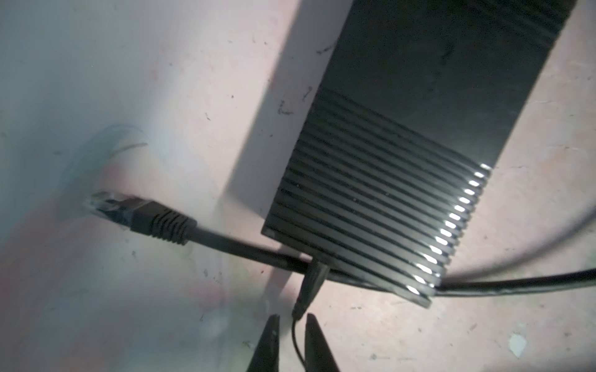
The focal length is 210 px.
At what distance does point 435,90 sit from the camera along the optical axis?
0.236ft

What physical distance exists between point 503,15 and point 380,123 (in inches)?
1.99

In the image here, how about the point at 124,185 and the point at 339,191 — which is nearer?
the point at 339,191

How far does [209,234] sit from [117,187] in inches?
1.89

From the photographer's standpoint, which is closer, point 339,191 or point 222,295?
point 339,191

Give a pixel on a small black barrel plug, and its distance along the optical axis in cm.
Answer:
(313, 276), 8.5 cm

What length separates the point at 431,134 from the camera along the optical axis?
7.3cm

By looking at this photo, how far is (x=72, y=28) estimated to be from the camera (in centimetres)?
9.2

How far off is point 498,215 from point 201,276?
0.482ft

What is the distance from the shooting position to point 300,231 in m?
0.075

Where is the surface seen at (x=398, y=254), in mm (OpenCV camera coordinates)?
(39, 18, 75)

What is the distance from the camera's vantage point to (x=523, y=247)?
10.2 cm

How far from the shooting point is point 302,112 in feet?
0.311

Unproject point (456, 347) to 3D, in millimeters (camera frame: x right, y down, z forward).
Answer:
(86, 70, 107)

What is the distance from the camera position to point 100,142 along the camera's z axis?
0.096 meters

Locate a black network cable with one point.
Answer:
(161, 222)

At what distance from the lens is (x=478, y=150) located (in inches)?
2.87

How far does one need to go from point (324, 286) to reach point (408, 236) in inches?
1.85
